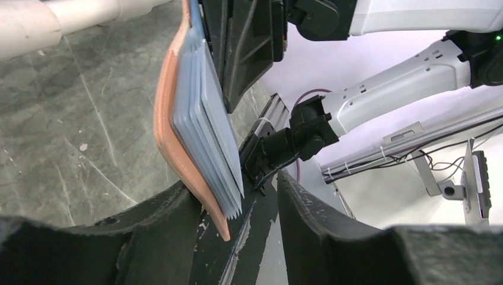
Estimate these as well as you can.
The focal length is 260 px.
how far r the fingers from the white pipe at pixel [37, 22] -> ~17.7 centimeters
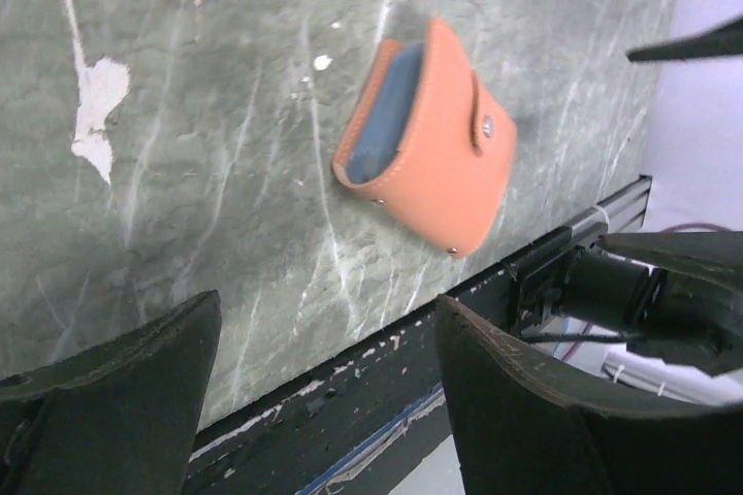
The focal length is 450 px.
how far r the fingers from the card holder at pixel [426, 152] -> ~7.3 centimeters
